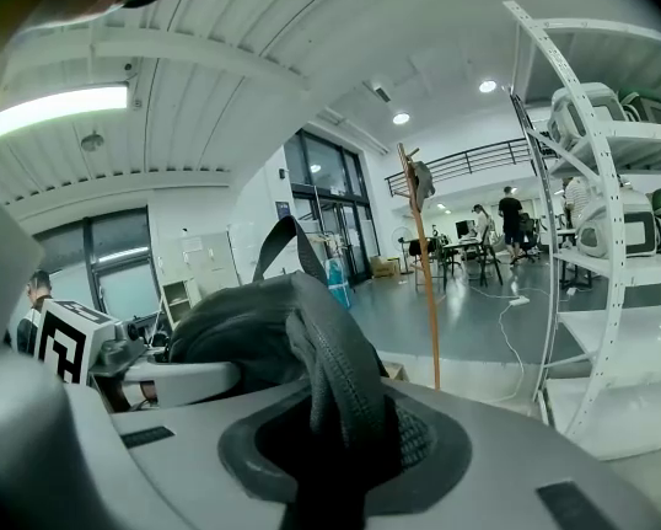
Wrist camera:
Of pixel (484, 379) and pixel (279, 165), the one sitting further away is pixel (279, 165).
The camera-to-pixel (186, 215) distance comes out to 7 ft.
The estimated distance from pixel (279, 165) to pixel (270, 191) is 2 ft.
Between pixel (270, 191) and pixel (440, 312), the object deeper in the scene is pixel (270, 191).
